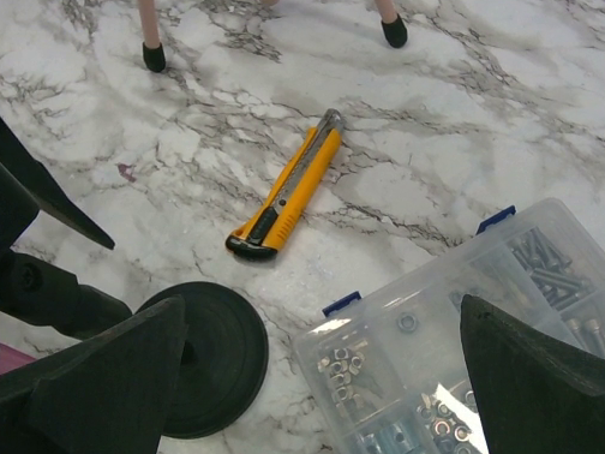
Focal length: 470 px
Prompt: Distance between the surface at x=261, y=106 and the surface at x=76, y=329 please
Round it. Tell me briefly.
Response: Approximately 27 centimeters.

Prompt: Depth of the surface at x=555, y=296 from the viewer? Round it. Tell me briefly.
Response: Looks like 28 centimeters.

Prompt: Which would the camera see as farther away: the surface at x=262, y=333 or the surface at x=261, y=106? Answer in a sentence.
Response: The surface at x=261, y=106 lies farther out.

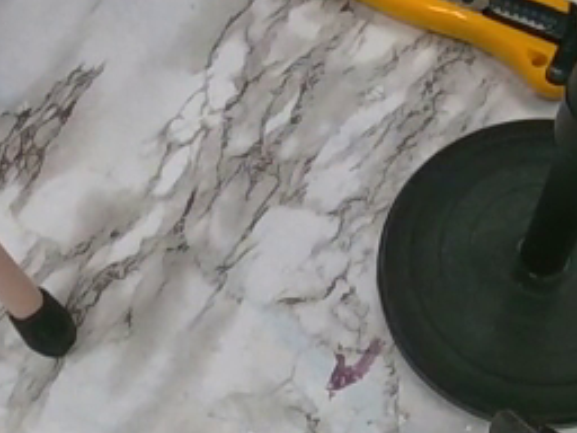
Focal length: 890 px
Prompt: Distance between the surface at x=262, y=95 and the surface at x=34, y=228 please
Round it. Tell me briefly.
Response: Approximately 11 centimeters.

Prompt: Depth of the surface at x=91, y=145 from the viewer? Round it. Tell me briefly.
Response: Looks like 37 centimeters.

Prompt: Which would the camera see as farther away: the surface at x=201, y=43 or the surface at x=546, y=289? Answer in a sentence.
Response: The surface at x=201, y=43 lies farther out.

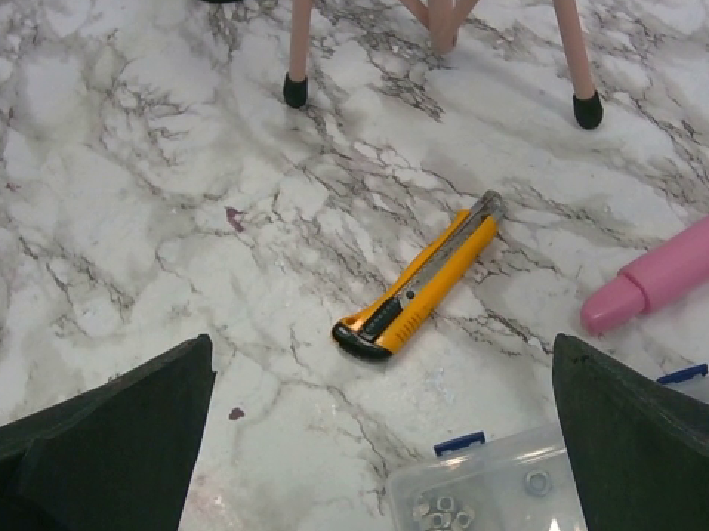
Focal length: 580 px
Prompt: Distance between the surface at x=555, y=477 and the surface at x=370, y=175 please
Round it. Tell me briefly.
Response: Approximately 25 centimeters.

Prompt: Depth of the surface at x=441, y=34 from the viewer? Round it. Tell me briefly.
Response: Looks like 43 centimeters.

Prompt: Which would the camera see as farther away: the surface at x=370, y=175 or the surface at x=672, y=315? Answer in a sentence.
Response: The surface at x=370, y=175 lies farther out.

